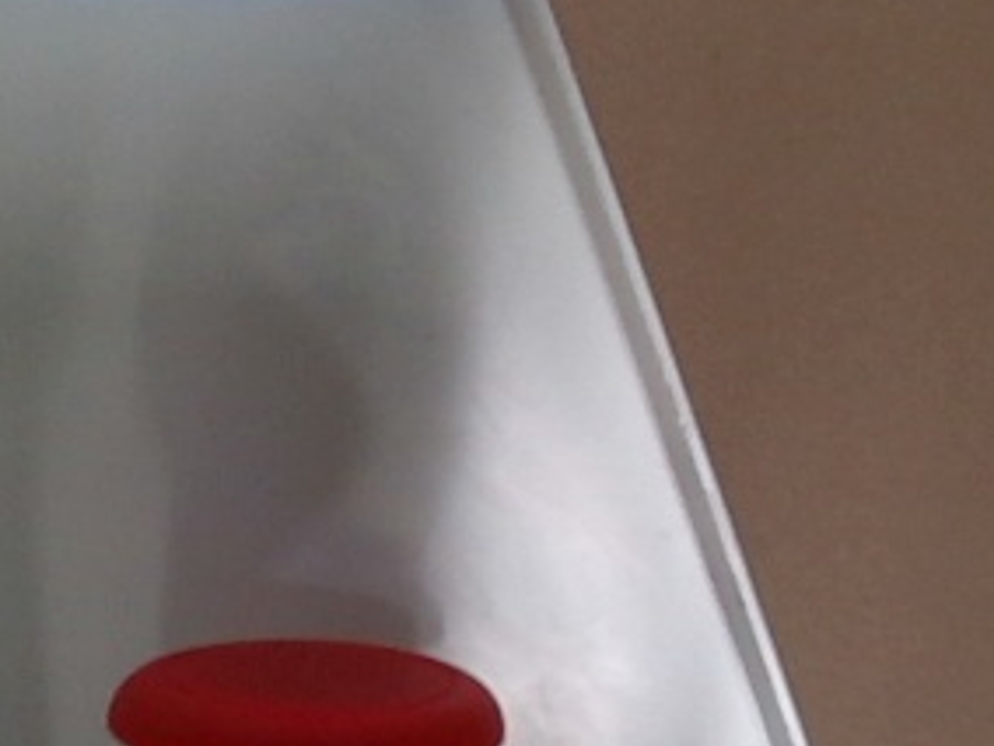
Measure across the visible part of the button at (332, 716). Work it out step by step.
Physical size ≈ 3.9 cm
Edge pixels: (110, 716), (502, 716)
Apparent size = 502 − 110 = 392 px
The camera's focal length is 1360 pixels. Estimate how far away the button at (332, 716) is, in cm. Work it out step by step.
Depth = focal length × physical size / apparent size = 1360 × 3.9 / 392 = 13.5 cm
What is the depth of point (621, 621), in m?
0.160
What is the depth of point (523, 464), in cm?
15.6
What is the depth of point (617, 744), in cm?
16.1
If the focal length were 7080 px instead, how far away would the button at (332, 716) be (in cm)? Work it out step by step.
Depth = focal length × physical size / apparent size = 7080 × 3.9 / 392 = 70.4 cm
